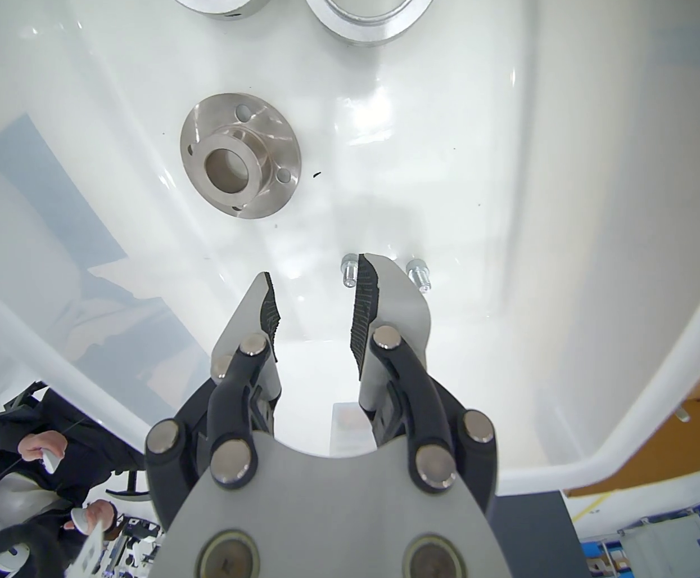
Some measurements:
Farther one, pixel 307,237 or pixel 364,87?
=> Pixel 307,237.
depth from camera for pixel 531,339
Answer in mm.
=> ~196 millimetres.
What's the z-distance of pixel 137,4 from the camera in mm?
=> ~87 millimetres.
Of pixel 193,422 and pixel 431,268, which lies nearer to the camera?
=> Pixel 193,422.
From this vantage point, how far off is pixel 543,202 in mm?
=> ~138 millimetres.
